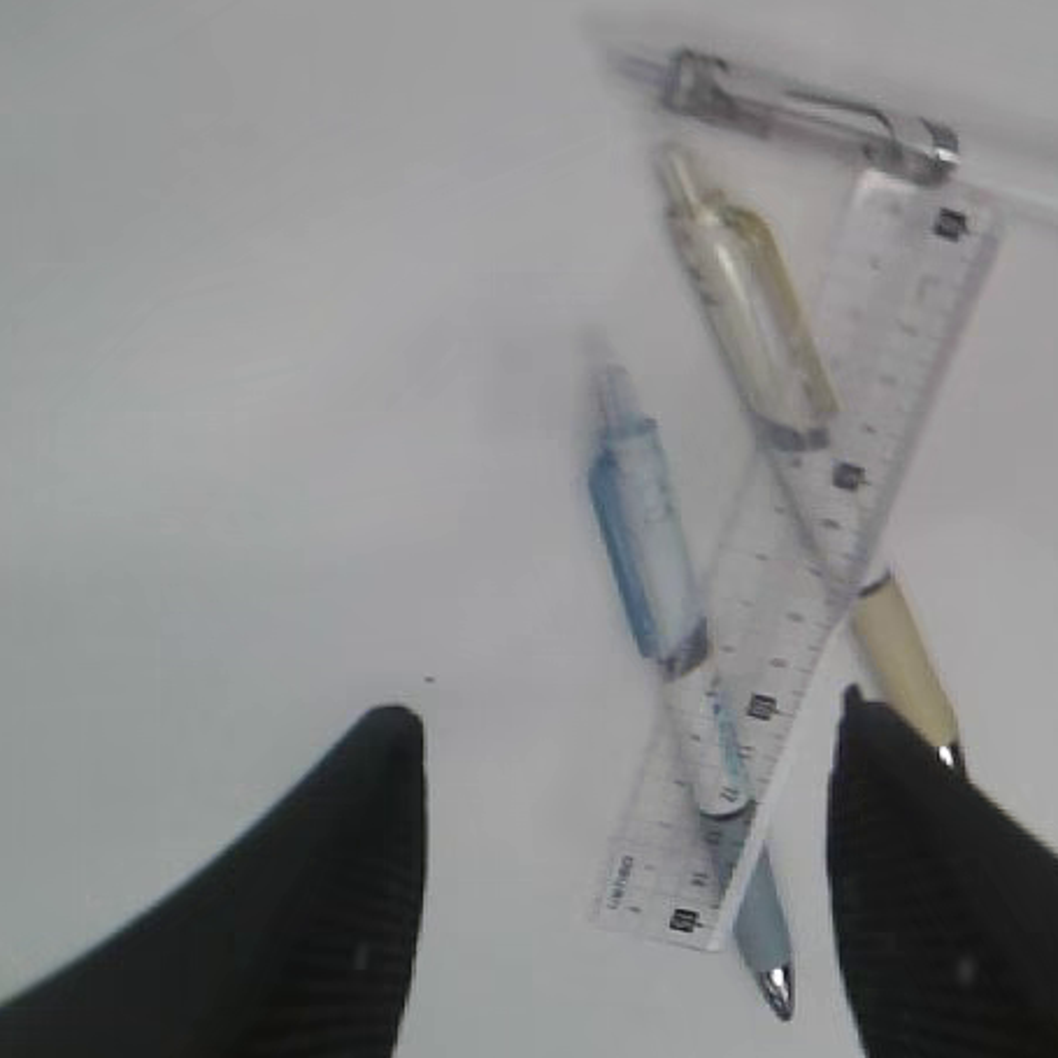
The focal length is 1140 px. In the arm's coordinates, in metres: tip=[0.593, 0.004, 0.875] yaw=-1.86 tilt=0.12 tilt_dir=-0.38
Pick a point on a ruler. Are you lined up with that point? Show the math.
Ruler: pixel (817, 570)
Where the gripper would land: (616, 514)
Gap right in the image ~ 0.040 m
Gap up in the image ~ -0.013 m
Image right, in the arm's axes = (cos(yaw), sin(yaw)) = (cos(-1.86), sin(-1.86)) = (-0.285, -0.958)
Image up, in the arm's axes = (-sin(yaw), cos(yaw)) = (0.958, -0.285)
Move = gap right * image right + gap up * image up = 0.040 * (-0.285, -0.958) + (-0.013) * (0.958, -0.285) = (-0.024, -0.035) m
New position = tip + move = (0.593, 0.004) + (-0.024, -0.035) = (0.569, -0.031) m
Distance to move = sqrt((-0.024)**2 + (-0.035)**2) = 0.042 m
Lined up (within 0.02 m)? 0.042 >= 0.02, so no
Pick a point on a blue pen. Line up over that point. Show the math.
Blue pen: pixel (647, 538)
Where the gripper would land: (616, 514)
Gap right in the image ~ 0.006 m
Gap up in the image ~ -0.006 m
Image right, in the arm's axes = (cos(yaw), sin(yaw)) = (cos(-1.86), sin(-1.86)) = (-0.285, -0.958)
Image up, in the arm's axes = (-sin(yaw), cos(yaw)) = (0.958, -0.285)
Move = gap right * image right + gap up * image up = 0.006 * (-0.285, -0.958) + (-0.006) * (0.958, -0.285) = (-0.007, -0.004) m
New position = tip + move = (0.593, 0.004) + (-0.007, -0.004) = (0.586, 0.000) m
Distance to move = sqrt((-0.007)**2 + (-0.004)**2) = 0.008 m
Lined up to begin with (within 0.02 m)? 0.008 < 0.02, so yes
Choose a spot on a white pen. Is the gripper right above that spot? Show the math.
White pen: pixel (982, 166)
Where the gripper would land: (616, 514)
Gap right in the image ~ 0.066 m
Gap up in the image ~ 0.066 m
Image right, in the arm's axes = (cos(yaw), sin(yaw)) = (cos(-1.86), sin(-1.86)) = (-0.285, -0.958)
Image up, in the arm's axes = (-sin(yaw), cos(yaw)) = (0.958, -0.285)
Move = gap right * image right + gap up * image up = 0.066 * (-0.285, -0.958) + 0.066 * (0.958, -0.285) = (0.044, -0.082) m
New position = tip + move = (0.593, 0.004) + (0.044, -0.082) = (0.637, -0.078) m
Distance to move = sqrt(0.044**2 + (-0.082)**2) = 0.093 m
Lined up (within 0.02 m)? 0.093 >= 0.02, so no
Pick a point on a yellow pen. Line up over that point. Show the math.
Yellow pen: pixel (754, 315)
Where the gripper would land: (616, 514)
Gap right in the image ~ 0.025 m
Gap up in the image ~ 0.039 m
Image right, in the arm's axes = (cos(yaw), sin(yaw)) = (cos(-1.86), sin(-1.86)) = (-0.285, -0.958)
Image up, in the arm's axes = (-sin(yaw), cos(yaw)) = (0.958, -0.285)
Move = gap right * image right + gap up * image up = 0.025 * (-0.285, -0.958) + 0.039 * (0.958, -0.285) = (0.030, -0.035) m
New position = tip + move = (0.593, 0.004) + (0.030, -0.035) = (0.623, -0.031) m
Distance to move = sqrt(0.030**2 + (-0.035)**2) = 0.046 m
Lined up to begin with (within 0.02 m)? 0.046 >= 0.02, so no
